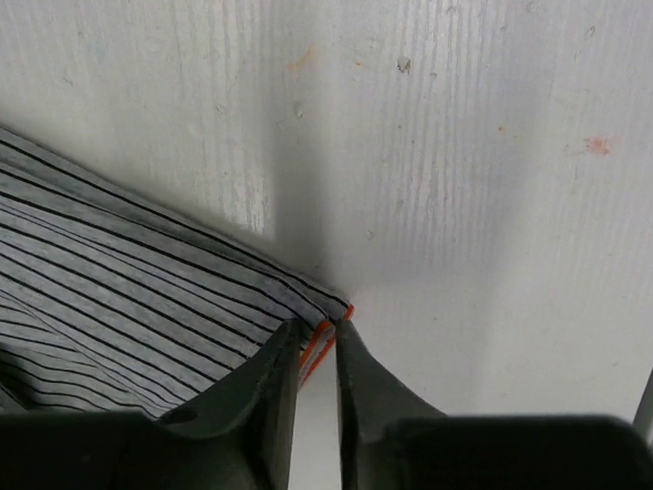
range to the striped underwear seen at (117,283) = 16 cm
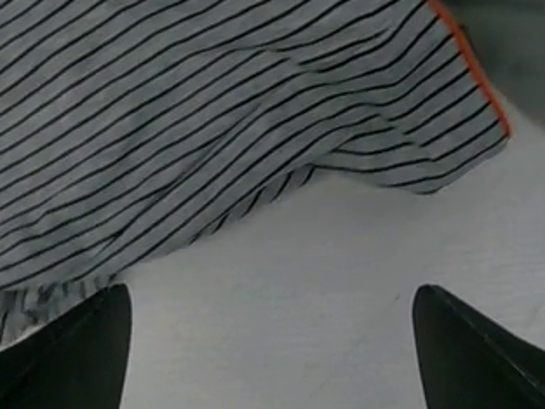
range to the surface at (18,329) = 26 cm
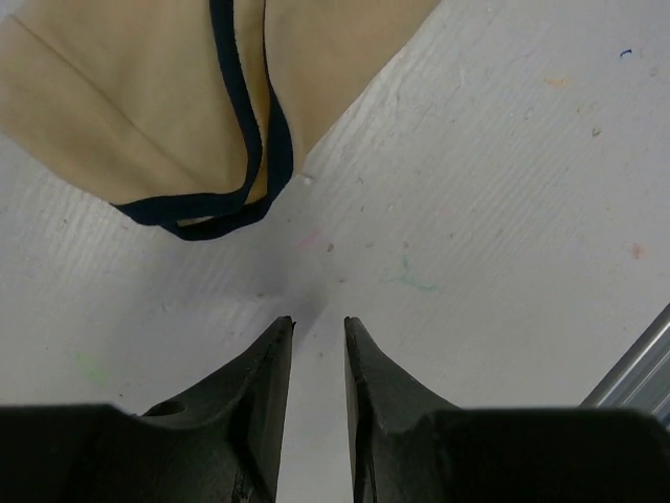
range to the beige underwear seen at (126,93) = 12 cm
